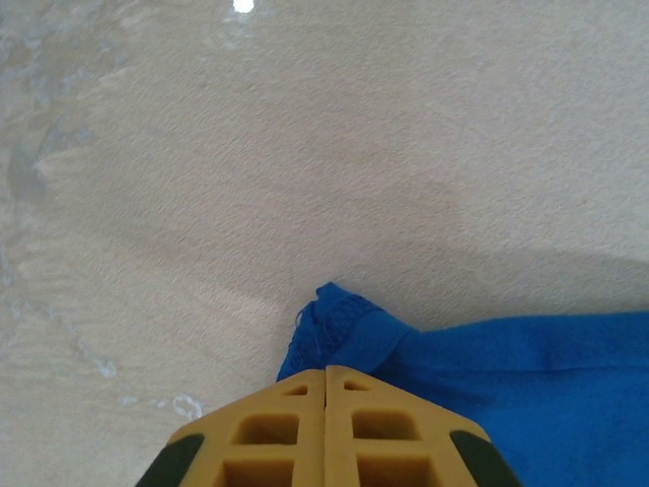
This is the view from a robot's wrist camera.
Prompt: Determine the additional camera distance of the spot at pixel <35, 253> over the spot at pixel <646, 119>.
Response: 0.040 m

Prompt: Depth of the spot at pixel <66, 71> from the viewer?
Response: 0.129 m

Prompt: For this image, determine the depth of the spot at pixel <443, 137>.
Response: 0.105 m

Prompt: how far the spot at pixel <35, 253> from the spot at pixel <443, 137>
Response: 0.138 m

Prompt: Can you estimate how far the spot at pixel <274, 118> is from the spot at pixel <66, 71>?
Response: 0.074 m

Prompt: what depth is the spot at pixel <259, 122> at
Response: 0.116 m

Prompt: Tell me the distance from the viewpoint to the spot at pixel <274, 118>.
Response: 0.115 m

